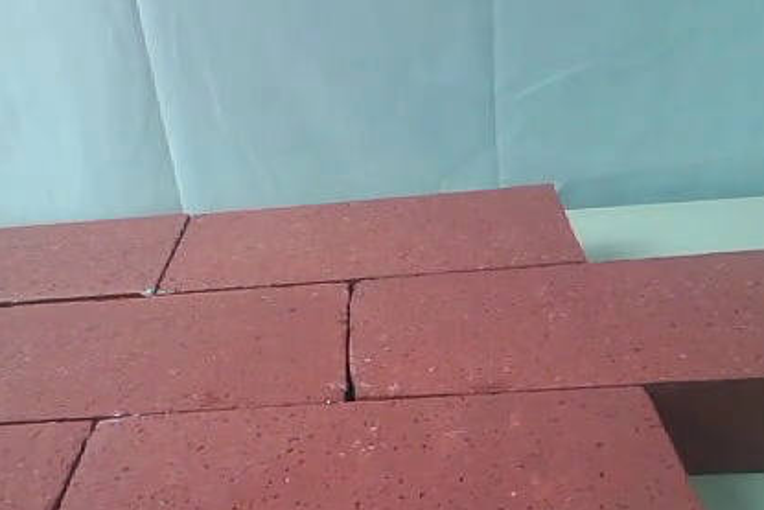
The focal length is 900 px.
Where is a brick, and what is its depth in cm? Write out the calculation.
Location: (494, 227)
Endpoints: (177, 253), (567, 223)
Size in the image = √((567 - 177)² + (253 - 223)²) = 391 px
True size ≈ 23.2 cm
Depth = focal length · true size / size in the image = 900 · 23.2 / 391 = 53.4 cm
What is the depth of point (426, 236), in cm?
53.2
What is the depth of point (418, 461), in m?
0.352
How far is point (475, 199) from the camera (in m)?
0.567
